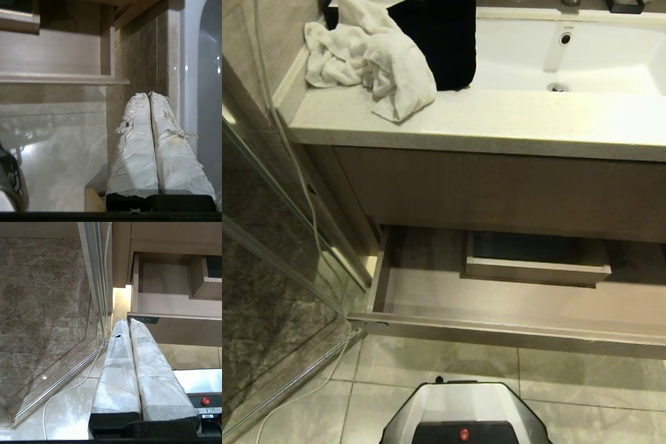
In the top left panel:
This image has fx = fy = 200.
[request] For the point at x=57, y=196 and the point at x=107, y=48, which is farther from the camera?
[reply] The point at x=57, y=196.
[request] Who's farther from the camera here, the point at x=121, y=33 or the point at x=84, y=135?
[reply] The point at x=84, y=135.
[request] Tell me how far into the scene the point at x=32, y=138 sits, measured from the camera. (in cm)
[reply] 96.6 centimetres.
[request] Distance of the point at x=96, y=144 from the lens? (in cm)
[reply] 109.8 centimetres.
